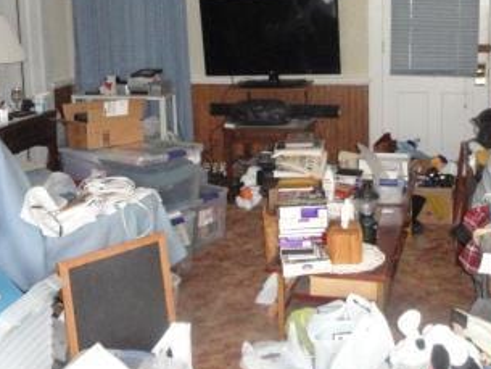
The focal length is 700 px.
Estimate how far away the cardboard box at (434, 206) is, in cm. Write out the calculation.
Opposite edges: (415, 192), (452, 192)
True size: about 24.0 cm
Size in the image = 452 - 415 = 37 px
Depth = focal length * true size / size in the image = 700 * 24.0 / 37 = 454.1 cm
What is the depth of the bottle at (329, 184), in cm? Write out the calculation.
Opposite edges: (328, 165), (328, 202)
True size: about 16.5 cm
Size in the image = 202 - 165 = 37 px
Depth = focal length * true size / size in the image = 700 * 16.5 / 37 = 312.2 cm
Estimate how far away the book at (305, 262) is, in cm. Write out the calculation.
Opposite edges: (280, 266), (330, 260)
True size: about 20.3 cm
Size in the image = sqrt((330 - 280)^2 + (266 - 260)^2) = 50 px
Depth = focal length * true size / size in the image = 700 * 20.3 / 50 = 284.2 cm
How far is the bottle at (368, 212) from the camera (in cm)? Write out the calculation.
Opposite edges: (365, 179), (368, 243)
True size: about 30.5 cm
Size in the image = sqrt((368 - 365)^2 + (243 - 179)^2) = 64 px
Depth = focal length * true size / size in the image = 700 * 30.5 / 64 = 333.6 cm
